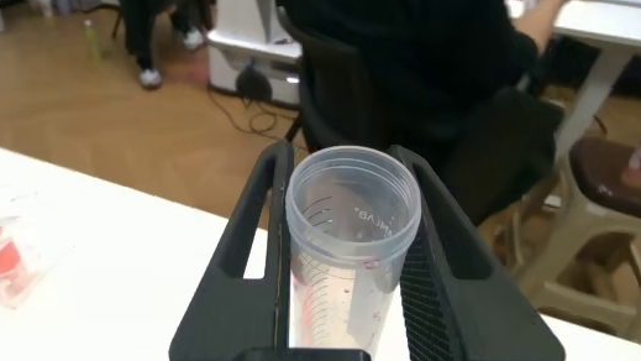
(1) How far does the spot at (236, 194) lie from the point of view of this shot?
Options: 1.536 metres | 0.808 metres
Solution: 1.536 metres
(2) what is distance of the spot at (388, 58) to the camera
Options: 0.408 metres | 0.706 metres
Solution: 0.706 metres
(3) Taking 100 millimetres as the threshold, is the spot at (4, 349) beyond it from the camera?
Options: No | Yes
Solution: Yes
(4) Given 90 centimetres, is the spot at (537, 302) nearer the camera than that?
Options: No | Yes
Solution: No
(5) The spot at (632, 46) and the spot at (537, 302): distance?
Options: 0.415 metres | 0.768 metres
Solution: 0.768 metres
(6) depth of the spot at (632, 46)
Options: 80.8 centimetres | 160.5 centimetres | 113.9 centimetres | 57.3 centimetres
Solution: 113.9 centimetres
